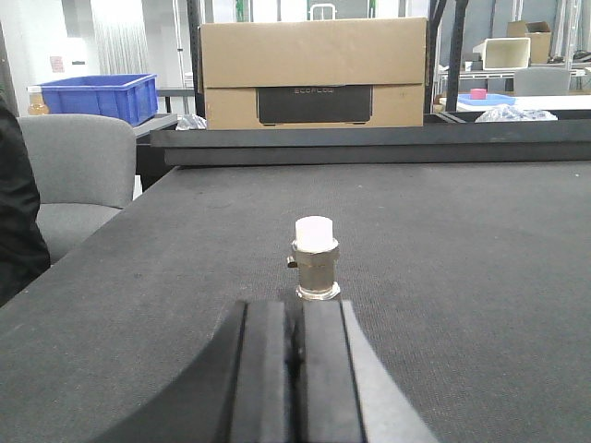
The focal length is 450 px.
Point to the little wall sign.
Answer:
(56, 63)

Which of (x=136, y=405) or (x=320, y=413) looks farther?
(x=136, y=405)

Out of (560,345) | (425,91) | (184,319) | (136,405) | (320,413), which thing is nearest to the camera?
(320,413)

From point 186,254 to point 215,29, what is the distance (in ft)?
1.707

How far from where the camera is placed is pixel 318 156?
929 millimetres

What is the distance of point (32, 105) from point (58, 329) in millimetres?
1229

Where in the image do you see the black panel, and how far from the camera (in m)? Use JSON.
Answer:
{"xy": [314, 104], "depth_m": 0.915}

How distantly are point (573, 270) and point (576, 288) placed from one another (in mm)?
42

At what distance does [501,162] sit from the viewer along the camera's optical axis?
91.3 cm

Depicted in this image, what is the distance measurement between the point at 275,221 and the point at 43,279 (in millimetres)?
300

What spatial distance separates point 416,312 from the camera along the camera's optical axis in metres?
0.421

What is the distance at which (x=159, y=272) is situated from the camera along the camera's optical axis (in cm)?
52.3

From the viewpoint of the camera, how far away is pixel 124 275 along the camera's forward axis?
20.34 inches

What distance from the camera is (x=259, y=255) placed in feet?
1.812

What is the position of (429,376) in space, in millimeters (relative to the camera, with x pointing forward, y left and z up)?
(340, -107, -130)

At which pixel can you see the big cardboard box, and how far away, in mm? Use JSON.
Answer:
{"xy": [314, 55], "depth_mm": 890}

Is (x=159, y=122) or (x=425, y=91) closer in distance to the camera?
(x=425, y=91)

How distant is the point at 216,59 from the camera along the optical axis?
0.897 m

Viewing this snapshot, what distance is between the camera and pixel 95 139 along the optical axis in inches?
44.56

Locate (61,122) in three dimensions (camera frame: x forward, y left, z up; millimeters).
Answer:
(1164, 567, 200)
